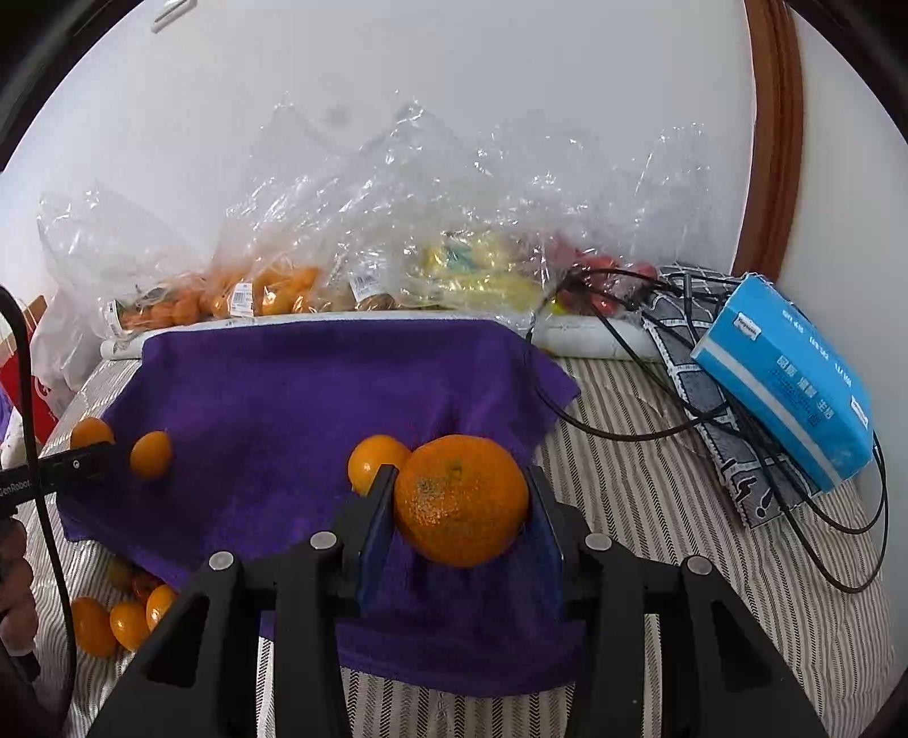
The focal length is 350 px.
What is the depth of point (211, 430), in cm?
21.4
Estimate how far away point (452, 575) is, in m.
0.14
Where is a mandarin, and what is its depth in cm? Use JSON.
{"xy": [461, 499], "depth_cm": 9.1}
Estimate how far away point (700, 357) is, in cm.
20.0
